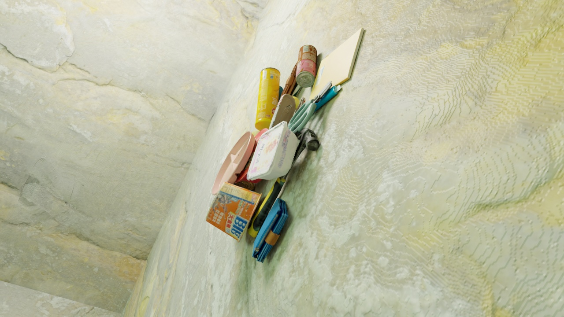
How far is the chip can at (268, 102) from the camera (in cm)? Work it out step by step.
Edges: (271, 67), (265, 128)
Actual span parallel to the image plane ≈ 20.0 cm
Span in the image = √((271 − 265)² + (128 − 67)²) = 61 px
Focal length ≈ 400 px
Depth = focal length × actual span / span in the image = 400 × 20.0 / 61 = 131.1 cm
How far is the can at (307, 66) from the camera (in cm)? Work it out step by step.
Edges: (310, 44), (303, 87)
Actual span parallel to the image plane ≈ 12.8 cm
Span in the image = √((310 − 303)² + (87 − 44)²) = 44 px
Depth = focal length × actual span / span in the image = 400 × 12.8 / 44 = 116.4 cm
